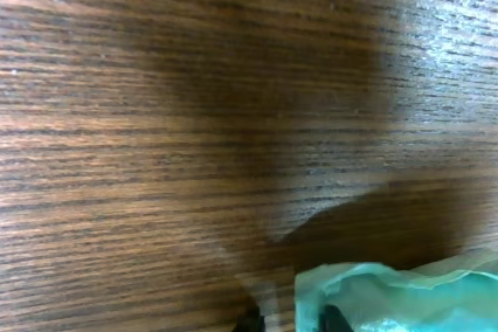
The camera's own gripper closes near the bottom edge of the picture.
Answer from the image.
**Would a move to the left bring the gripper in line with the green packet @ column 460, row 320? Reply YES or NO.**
NO

